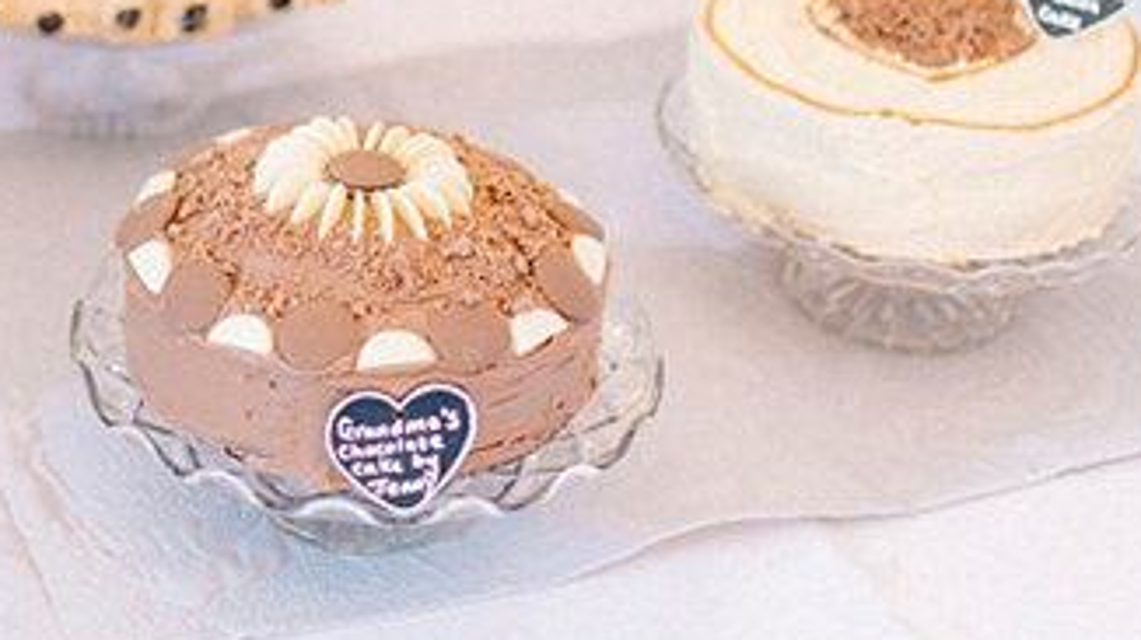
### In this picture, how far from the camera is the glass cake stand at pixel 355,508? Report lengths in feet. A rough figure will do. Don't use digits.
six feet

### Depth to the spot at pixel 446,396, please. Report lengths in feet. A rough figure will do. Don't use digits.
six feet

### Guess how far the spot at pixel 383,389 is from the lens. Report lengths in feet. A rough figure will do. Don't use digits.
six feet

